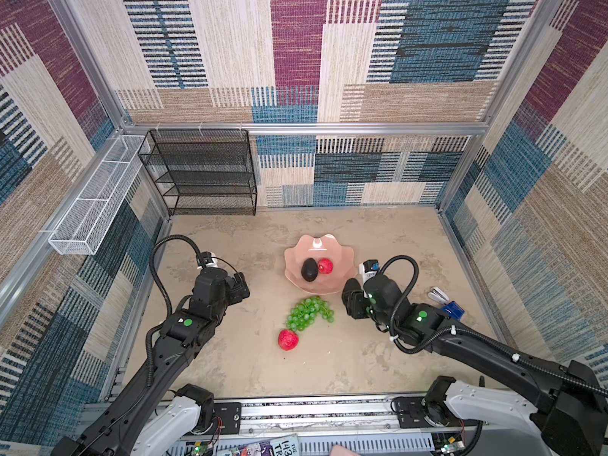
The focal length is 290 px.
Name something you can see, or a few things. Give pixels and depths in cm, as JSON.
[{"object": "black wire shelf rack", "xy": [195, 175], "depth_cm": 114.1}, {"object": "green fake grape bunch", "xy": [304, 313], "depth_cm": 88.8}]
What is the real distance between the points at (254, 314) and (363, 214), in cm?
61.0
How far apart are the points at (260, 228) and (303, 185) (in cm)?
25.2
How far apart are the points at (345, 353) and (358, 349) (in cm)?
4.1
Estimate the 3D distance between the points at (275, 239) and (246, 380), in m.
0.515
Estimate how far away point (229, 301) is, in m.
0.714
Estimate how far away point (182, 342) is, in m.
0.517
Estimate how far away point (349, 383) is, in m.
0.802
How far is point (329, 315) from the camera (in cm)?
91.7
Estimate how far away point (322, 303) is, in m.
0.921
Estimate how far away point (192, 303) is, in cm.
58.7
